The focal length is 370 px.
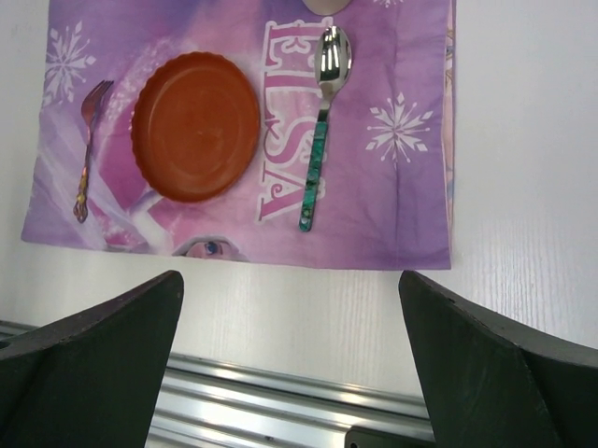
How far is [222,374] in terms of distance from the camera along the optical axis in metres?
0.412

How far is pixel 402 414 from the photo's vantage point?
0.346m

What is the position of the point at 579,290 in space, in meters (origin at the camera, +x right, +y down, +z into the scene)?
(0.237, 0.054, 0.304)

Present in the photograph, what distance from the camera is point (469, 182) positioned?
34.0 cm

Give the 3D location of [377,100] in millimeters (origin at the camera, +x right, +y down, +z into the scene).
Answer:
(80, -128, 369)

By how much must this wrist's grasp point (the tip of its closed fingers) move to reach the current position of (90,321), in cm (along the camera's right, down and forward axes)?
(-4.8, 0.3, -5.8)

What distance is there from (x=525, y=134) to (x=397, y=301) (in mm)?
191

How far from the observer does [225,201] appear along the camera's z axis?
42.1cm

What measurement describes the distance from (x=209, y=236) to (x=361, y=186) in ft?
0.594

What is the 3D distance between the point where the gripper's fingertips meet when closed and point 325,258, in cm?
23.0

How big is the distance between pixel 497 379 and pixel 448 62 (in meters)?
0.350

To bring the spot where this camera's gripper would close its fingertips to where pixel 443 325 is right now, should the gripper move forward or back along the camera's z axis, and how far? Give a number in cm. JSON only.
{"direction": "back", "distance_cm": 4.2}

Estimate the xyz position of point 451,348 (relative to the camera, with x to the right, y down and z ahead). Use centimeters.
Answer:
(4.3, 3.4, 10.1)

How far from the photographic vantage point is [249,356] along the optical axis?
1.321 ft

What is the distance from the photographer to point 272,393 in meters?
0.391

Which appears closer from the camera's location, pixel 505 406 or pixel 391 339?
pixel 505 406

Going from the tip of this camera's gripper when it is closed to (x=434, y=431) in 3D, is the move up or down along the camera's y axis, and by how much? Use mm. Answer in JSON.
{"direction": "down", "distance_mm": 45}

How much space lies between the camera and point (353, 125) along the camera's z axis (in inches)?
14.77

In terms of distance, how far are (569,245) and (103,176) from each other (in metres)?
0.533

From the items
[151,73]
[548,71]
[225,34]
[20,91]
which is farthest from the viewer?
[20,91]

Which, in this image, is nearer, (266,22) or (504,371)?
(504,371)

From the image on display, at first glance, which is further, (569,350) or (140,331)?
(140,331)

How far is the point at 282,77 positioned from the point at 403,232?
0.704 feet

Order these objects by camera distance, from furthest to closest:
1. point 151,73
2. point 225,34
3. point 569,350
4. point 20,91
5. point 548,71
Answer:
point 20,91, point 151,73, point 225,34, point 548,71, point 569,350

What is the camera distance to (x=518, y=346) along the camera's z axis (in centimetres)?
7.5

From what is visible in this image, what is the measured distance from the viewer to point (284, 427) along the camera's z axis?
1.254 ft

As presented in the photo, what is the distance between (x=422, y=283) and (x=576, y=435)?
68 millimetres
